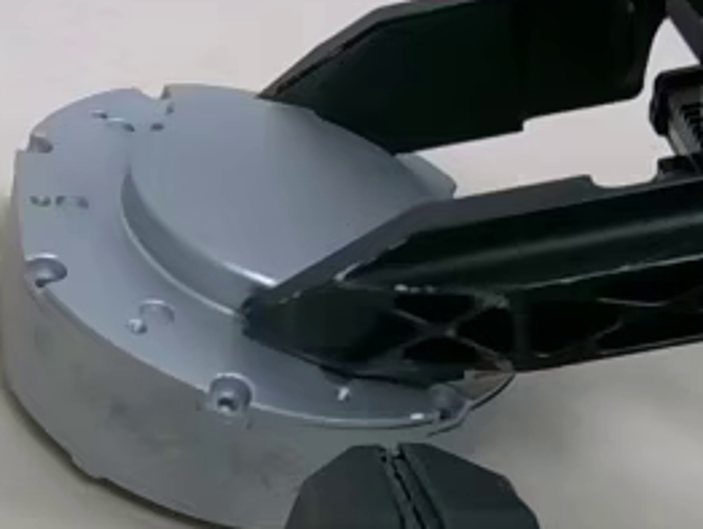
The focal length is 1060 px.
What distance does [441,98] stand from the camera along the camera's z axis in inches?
7.87

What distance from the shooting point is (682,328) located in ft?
0.483

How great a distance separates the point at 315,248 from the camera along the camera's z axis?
0.548 feet

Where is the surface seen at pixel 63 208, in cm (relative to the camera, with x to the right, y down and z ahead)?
(-4.5, -0.9, 16.8)

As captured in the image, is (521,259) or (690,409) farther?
(690,409)

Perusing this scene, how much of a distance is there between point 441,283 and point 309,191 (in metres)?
0.046

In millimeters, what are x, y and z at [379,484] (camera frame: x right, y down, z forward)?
(2, 18, 84)

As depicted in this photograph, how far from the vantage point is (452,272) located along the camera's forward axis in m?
0.140

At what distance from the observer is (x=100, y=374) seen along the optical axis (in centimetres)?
15.2

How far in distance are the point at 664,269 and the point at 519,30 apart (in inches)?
2.80

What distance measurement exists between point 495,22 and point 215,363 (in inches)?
3.29

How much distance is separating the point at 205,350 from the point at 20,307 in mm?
31

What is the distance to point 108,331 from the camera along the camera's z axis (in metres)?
0.150

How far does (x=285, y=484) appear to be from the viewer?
15.6 cm

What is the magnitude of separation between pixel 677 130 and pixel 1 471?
12.3cm

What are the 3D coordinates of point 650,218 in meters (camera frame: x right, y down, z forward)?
(0.038, -0.006, 0.139)

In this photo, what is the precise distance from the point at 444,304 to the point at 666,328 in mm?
31

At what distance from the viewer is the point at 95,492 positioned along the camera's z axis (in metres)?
0.166

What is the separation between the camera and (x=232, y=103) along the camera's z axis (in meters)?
0.196
